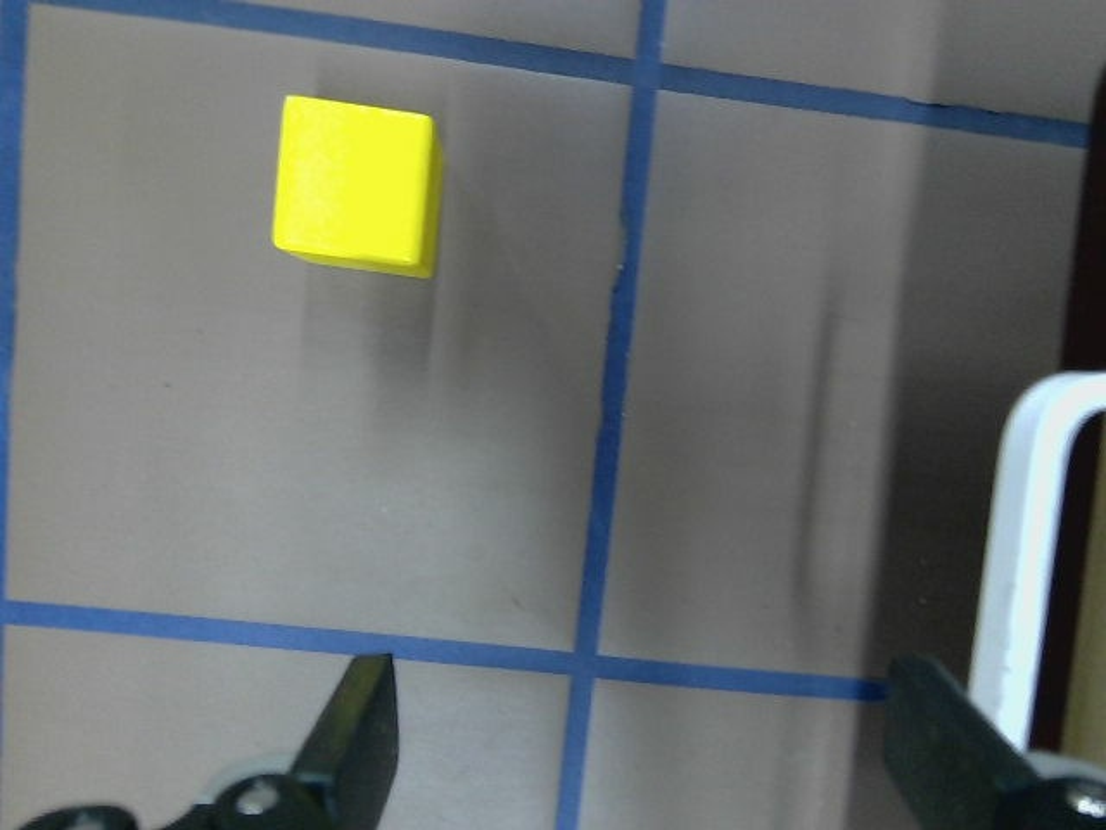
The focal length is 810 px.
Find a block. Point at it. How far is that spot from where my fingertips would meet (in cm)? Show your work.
Where the fingertips would meet: pixel (625, 609), depth: about 15.9 cm
Block: pixel (358, 168), depth: about 26.8 cm
Forward = object depth - fingertip depth = 26.8 - 15.9 = 10.9 cm
Right of the fingertips: about -8.1 cm
Down from the fingertips: about -12.0 cm
Straight-line distance = sqrt(forward^2 + right^2 + down^2) = sqrt(10.9^2 + (-8.1)^2 + (-12.0)^2) = 18.1 cm
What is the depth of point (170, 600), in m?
0.332
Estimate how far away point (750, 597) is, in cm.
34.7
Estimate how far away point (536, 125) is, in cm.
32.1
